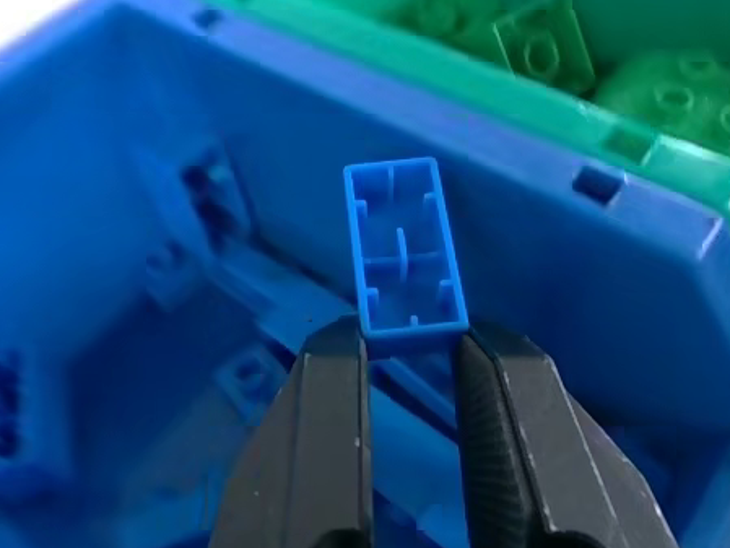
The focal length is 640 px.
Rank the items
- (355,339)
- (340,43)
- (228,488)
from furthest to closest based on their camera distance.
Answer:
(340,43) > (355,339) > (228,488)

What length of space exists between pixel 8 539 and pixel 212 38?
125 millimetres

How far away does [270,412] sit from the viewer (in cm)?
7.1

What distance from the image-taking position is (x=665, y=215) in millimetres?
92

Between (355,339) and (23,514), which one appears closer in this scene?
(355,339)

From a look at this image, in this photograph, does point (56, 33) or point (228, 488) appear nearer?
point (228, 488)

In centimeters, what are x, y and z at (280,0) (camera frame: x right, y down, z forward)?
(-1.8, -5.9, 14.1)

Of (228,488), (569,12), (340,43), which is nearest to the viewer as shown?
(228,488)

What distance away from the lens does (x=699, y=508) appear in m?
0.102

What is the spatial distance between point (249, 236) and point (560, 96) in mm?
105

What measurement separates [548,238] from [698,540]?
0.054m

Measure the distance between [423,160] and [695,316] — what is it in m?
0.048

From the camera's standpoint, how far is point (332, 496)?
0.197 ft

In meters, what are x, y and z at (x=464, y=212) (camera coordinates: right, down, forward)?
(0.018, -0.011, 0.117)

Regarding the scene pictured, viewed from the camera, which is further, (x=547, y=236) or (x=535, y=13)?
(x=535, y=13)

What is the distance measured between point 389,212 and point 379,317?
19 mm

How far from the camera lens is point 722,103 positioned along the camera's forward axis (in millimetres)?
176

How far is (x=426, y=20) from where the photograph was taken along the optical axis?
22.0 centimetres

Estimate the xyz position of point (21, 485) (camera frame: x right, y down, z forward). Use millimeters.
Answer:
(-84, 52, 153)

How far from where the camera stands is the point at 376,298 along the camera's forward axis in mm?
97

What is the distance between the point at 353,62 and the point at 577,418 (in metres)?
0.084

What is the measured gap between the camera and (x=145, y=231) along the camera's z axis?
19.0 cm

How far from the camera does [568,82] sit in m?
0.211
